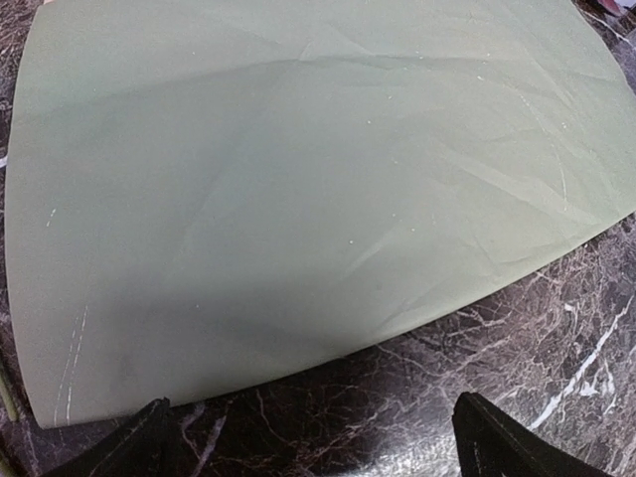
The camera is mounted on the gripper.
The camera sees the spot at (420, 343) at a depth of 0.134 metres.
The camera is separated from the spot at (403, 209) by 0.145 metres.
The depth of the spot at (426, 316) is 0.132 metres.
